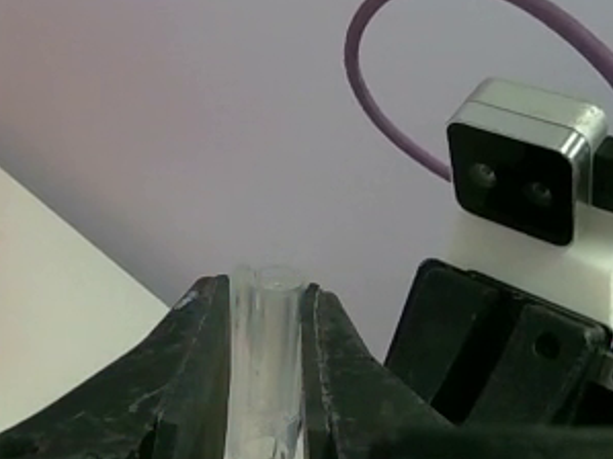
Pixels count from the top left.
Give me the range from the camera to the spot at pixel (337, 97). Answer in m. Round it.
Approx. 0.78 m.
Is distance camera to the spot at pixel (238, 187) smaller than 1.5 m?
Yes.
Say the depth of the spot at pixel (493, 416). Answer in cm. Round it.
Approx. 22 cm.
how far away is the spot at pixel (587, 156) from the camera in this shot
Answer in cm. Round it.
Approx. 23 cm.
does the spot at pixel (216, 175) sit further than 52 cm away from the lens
Yes.
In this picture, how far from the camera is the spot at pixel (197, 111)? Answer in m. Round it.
Approx. 0.82 m.
